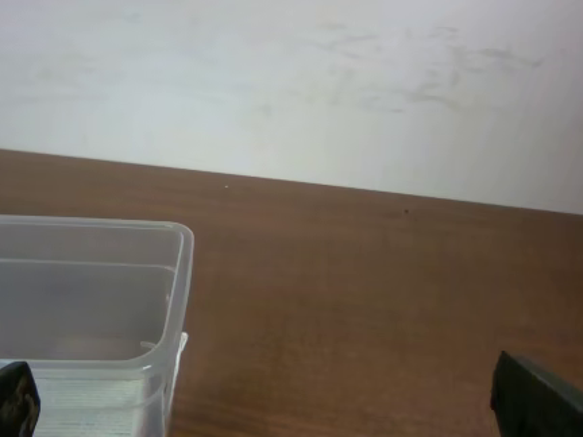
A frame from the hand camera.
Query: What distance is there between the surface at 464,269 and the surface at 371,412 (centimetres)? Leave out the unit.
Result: 23.0
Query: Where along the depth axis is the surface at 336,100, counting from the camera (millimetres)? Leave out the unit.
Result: 577
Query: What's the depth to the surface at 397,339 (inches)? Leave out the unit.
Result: 14.5
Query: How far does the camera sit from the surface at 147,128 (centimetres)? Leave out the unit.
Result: 60.7
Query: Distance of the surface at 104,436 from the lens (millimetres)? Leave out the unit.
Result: 204
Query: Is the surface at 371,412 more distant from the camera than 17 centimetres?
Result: yes
